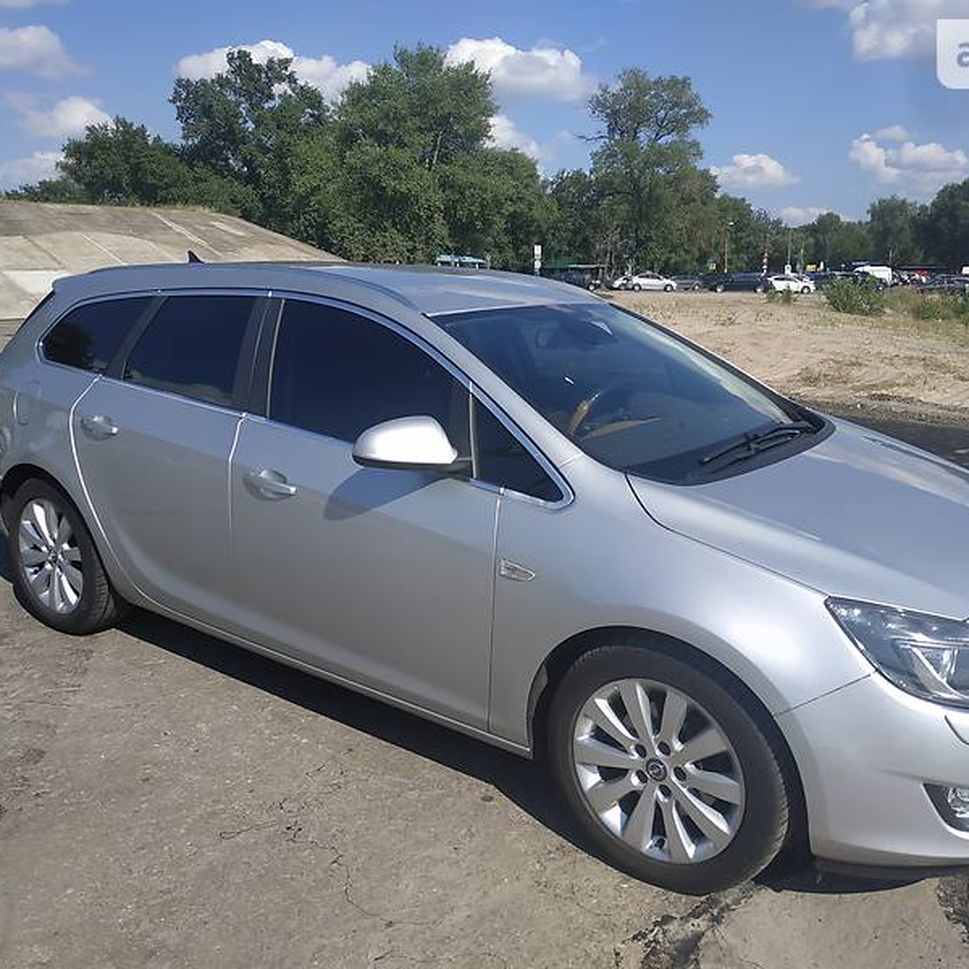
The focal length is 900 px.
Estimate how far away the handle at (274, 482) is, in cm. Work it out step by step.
Edge pixels: (249, 473), (294, 496)
Actual size ≈ 15.3 cm
Apparent size = √((294 − 249)² + (496 − 473)²) = 51 px
Distance = focal length × actual size / apparent size = 900 × 15.3 / 51 = 270.0 cm
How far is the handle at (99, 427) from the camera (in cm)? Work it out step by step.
Edge pixels: (80, 427), (119, 427)
Actual size ≈ 13.3 cm
Apparent size = 119 − 80 = 39 px
Distance = focal length × actual size / apparent size = 900 × 13.3 / 39 = 306.9 cm
